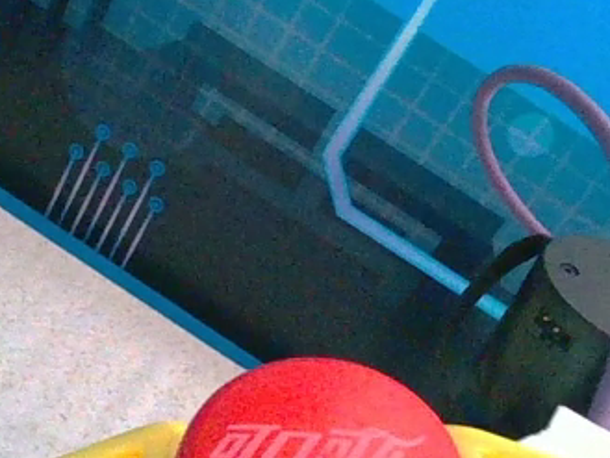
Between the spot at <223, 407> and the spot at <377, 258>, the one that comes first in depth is the spot at <223, 407>.
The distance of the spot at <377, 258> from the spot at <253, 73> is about 235mm.
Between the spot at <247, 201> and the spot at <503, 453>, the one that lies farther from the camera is the spot at <247, 201>.
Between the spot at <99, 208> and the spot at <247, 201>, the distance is 183mm.
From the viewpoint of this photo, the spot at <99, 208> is 835mm away.
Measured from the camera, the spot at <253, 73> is 735mm away.
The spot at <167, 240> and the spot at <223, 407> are 761mm apart.
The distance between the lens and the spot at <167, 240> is 827mm.
